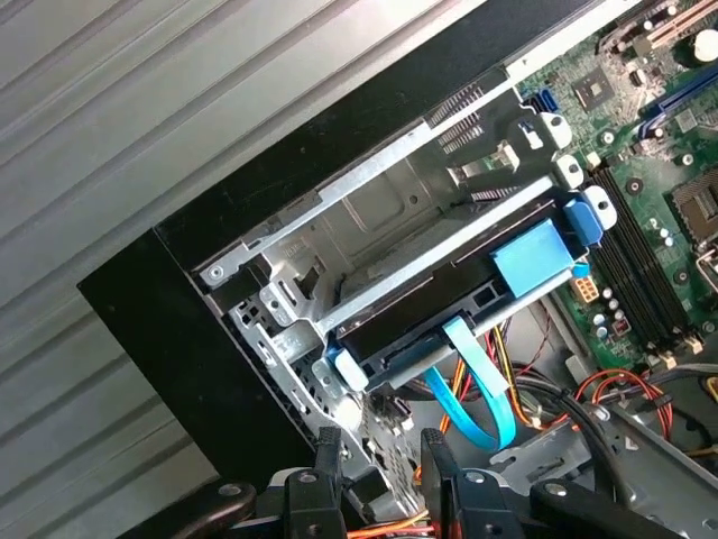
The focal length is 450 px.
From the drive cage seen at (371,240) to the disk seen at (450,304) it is 15.3 centimetres.
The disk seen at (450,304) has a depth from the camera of 17.6 centimetres.
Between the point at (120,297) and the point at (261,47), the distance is 22.7 centimetres.
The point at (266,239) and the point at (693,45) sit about 31.7 centimetres from each other.
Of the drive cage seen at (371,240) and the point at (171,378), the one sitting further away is the drive cage seen at (371,240).
